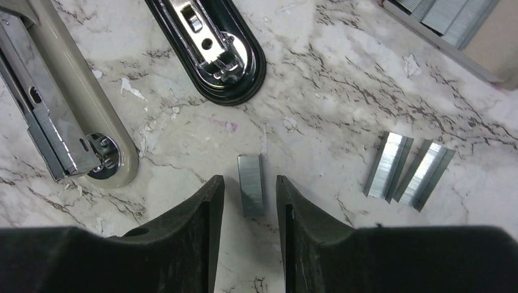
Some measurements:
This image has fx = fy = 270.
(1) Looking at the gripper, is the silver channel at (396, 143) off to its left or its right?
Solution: right
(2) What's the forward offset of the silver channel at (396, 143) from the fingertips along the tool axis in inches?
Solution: 0.3 in
